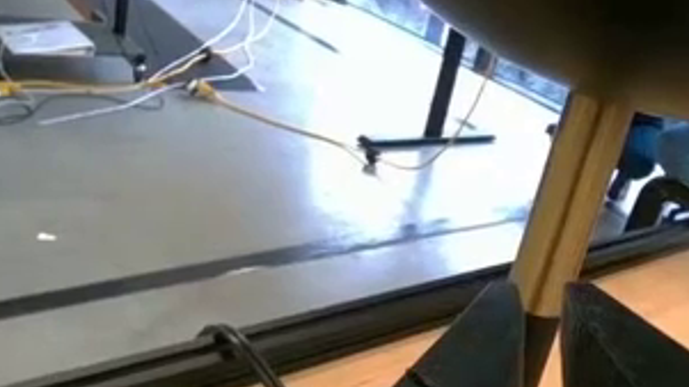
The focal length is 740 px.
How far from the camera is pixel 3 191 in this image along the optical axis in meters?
2.294

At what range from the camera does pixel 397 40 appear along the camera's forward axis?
4.974 metres

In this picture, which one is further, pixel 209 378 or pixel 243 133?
pixel 243 133

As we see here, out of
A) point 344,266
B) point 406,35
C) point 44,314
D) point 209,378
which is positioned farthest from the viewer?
point 406,35

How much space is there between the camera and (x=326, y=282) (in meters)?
2.174

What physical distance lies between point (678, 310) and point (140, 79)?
3045mm

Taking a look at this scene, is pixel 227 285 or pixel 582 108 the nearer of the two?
pixel 582 108

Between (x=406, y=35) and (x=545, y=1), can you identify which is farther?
(x=406, y=35)

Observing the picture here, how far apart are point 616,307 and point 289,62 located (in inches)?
156.57

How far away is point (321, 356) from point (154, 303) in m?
1.627

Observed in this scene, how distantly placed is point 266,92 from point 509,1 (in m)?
3.448

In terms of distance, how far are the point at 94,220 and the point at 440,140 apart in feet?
5.372

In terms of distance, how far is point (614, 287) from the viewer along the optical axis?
517mm

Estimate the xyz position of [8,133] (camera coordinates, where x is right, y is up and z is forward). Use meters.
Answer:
(-1.087, 0.197, 2.640)

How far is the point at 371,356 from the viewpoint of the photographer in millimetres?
390

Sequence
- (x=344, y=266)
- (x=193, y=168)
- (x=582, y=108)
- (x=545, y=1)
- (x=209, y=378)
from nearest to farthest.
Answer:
1. (x=545, y=1)
2. (x=582, y=108)
3. (x=209, y=378)
4. (x=344, y=266)
5. (x=193, y=168)

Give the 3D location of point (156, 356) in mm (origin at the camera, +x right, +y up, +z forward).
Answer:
(-78, -69, 332)

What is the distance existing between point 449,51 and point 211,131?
1130mm

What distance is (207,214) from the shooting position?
7.854 ft

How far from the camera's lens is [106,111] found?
2962 millimetres

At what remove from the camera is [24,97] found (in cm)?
292.4

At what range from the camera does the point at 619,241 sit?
1.832 ft

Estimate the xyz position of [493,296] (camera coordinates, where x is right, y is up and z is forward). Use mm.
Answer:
(19, -13, 94)
